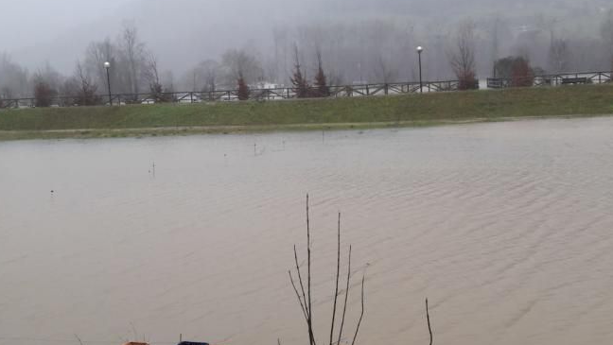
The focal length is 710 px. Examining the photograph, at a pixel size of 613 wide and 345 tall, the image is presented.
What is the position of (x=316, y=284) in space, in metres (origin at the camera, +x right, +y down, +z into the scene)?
(0.14, 1.48, 9.49)

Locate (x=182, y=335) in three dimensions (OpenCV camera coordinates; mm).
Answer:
(-1377, 1809, 8066)

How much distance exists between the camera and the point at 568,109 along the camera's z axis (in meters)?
36.0

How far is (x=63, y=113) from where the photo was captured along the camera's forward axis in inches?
1904

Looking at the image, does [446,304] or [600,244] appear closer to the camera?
[446,304]

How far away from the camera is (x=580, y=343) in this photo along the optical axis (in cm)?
687

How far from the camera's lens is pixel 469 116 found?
37.4m

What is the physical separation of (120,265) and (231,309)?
10.7ft

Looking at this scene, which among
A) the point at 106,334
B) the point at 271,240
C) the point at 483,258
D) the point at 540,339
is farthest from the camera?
the point at 271,240

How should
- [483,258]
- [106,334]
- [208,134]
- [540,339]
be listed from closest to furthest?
[540,339]
[106,334]
[483,258]
[208,134]

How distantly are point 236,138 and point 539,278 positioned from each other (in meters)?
26.3

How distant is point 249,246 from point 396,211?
331cm

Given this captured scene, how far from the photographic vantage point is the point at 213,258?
11.2 meters

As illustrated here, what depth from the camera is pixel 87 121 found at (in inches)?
1844

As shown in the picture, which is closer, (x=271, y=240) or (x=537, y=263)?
(x=537, y=263)

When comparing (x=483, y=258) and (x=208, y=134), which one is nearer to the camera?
(x=483, y=258)

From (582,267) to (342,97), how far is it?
118 feet

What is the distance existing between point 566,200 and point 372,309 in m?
6.72

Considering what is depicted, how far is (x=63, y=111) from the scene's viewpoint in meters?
48.7

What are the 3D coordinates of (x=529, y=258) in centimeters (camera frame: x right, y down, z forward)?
(310, 120, 974)

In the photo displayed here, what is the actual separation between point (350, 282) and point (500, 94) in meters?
32.6

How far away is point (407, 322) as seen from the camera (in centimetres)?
787

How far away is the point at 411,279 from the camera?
9.32 m
